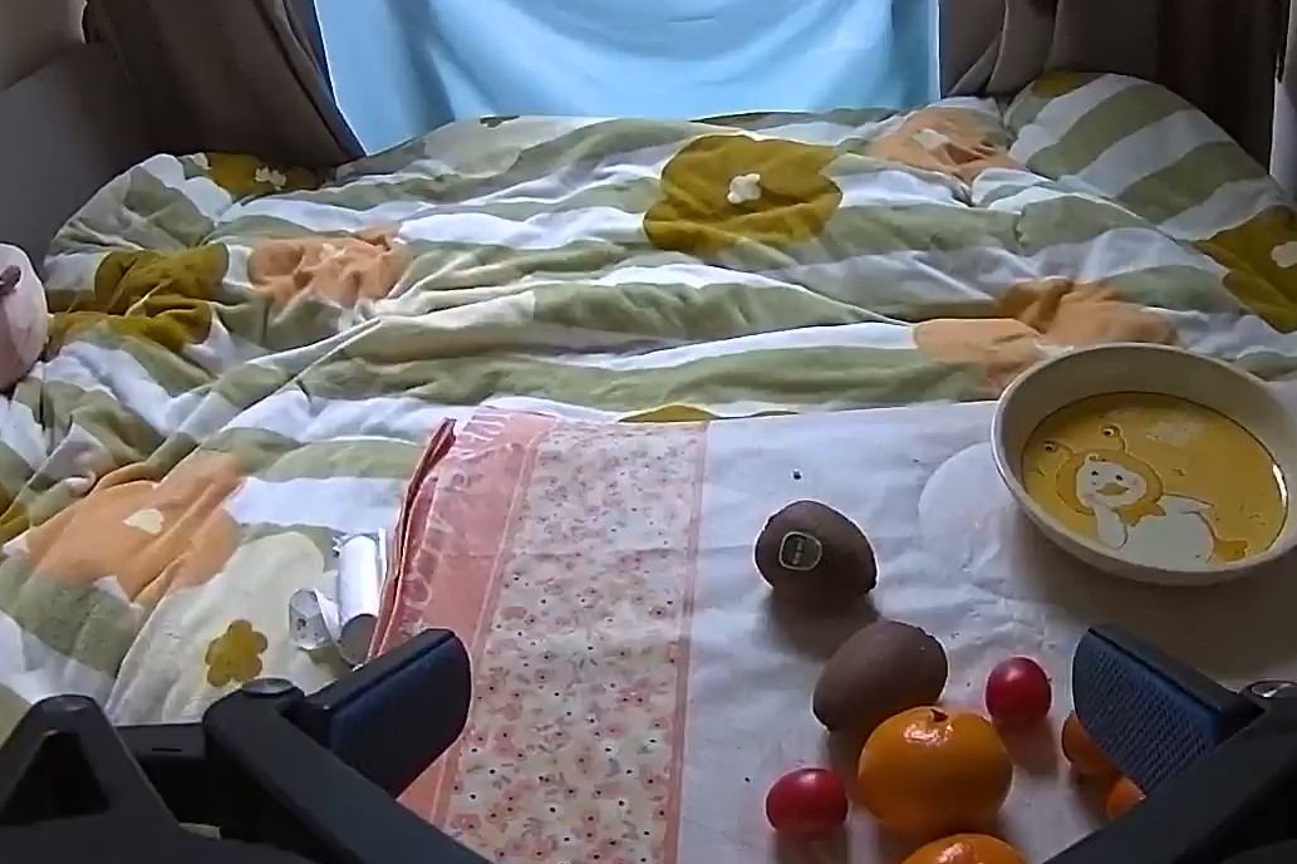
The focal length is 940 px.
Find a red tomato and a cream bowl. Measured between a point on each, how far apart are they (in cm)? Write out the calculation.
Red tomato: at (809, 801), depth ~ 35.9 cm
Cream bowl: at (1095, 371), depth ~ 57.1 cm
Offset in the image plane ~ 26.7 cm
Depth offset = 57.1 - 35.9 = 21.2 cm
Straight-line distance = sqrt(offset in the image plane**2 + depth offset**2) = sqrt(26.7**2 + 21.2**2) = 34.1 cm
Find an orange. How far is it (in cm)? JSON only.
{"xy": [934, 772], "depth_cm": 34.4}
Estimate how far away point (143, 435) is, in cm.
91.3
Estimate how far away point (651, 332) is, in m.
1.02
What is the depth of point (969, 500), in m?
0.52
